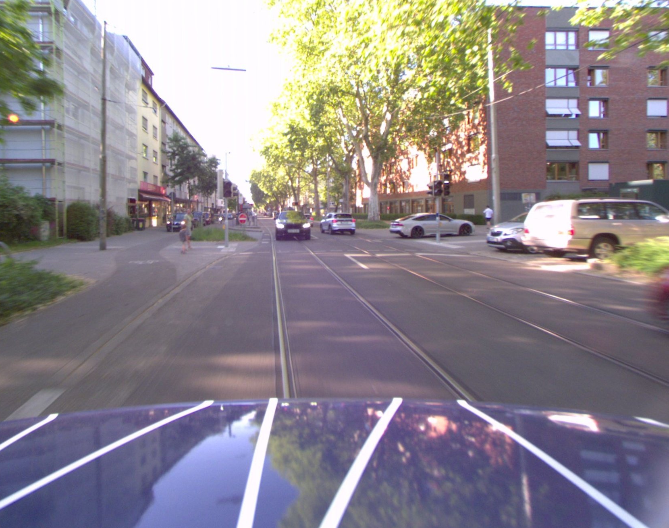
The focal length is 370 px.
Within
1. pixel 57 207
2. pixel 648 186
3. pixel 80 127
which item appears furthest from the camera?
pixel 648 186

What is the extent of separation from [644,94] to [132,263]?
48077 mm

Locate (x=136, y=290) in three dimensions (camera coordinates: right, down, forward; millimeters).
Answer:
(-4383, 610, 7607)

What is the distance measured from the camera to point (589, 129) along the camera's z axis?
3812cm

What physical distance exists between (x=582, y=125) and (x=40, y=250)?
44860 millimetres

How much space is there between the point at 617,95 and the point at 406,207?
25.0m

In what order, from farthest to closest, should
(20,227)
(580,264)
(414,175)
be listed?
(414,175) → (20,227) → (580,264)

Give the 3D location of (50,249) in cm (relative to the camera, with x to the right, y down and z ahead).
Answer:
(-1283, -54, 1468)

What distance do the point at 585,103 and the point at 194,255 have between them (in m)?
40.4

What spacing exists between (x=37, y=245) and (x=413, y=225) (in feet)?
62.9

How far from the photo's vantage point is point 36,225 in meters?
14.3

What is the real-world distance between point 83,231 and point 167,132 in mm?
29136

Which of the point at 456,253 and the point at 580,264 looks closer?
the point at 580,264

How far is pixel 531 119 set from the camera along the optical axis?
36691 millimetres

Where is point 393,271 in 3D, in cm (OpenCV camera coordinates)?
(147, 15, 1039)

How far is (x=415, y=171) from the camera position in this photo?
51.0 m

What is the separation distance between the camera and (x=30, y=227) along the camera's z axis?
13.9 meters

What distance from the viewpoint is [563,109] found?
1458 inches

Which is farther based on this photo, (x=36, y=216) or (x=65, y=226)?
(x=65, y=226)

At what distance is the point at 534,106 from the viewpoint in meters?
36.6

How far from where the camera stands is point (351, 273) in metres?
10.0

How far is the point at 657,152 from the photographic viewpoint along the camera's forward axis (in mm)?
39988

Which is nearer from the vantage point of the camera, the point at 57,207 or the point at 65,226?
the point at 57,207
